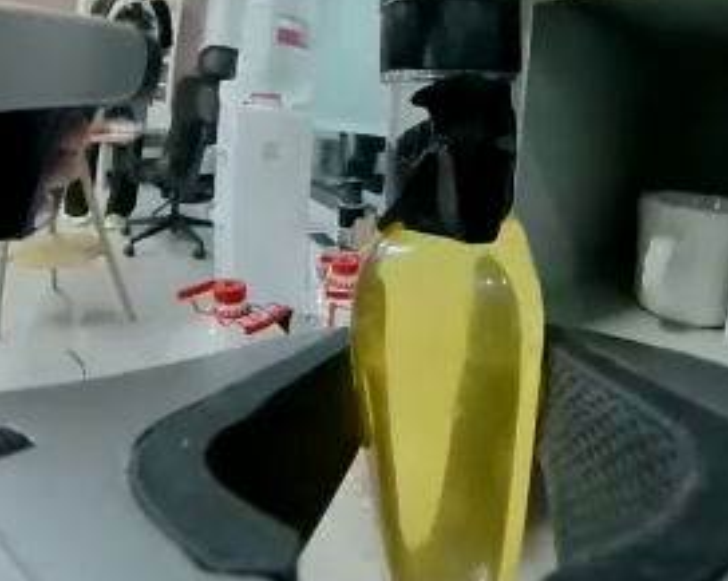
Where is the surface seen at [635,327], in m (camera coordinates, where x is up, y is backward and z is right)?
(-0.038, -0.253, 0.183)

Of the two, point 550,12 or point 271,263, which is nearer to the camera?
point 550,12

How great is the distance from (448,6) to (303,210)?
1.44 metres

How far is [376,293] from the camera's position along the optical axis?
0.09 meters

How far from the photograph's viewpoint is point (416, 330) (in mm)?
89

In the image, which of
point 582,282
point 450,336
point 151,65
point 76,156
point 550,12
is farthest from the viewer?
point 582,282

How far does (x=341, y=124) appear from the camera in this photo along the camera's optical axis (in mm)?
1923

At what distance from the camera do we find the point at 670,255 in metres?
0.23

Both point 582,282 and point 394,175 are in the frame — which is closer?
point 394,175

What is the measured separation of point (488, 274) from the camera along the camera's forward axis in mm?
85

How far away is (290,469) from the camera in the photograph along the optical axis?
0.09 m

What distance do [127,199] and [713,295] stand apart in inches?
111.37

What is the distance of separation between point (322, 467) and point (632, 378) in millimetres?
70

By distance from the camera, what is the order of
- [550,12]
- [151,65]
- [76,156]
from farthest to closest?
[550,12] → [76,156] → [151,65]

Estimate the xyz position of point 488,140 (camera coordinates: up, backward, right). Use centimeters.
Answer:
(3.0, -7.8, 2.6)

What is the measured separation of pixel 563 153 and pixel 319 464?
0.23 metres

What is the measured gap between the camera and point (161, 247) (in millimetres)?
2308

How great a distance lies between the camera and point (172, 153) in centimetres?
203.8

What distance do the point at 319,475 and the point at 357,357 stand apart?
29 millimetres

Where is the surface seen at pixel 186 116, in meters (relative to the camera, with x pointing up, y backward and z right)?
(0.820, -1.928, -0.951)

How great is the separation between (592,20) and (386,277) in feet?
0.79

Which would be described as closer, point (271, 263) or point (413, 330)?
point (413, 330)

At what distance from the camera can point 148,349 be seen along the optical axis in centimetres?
148.2
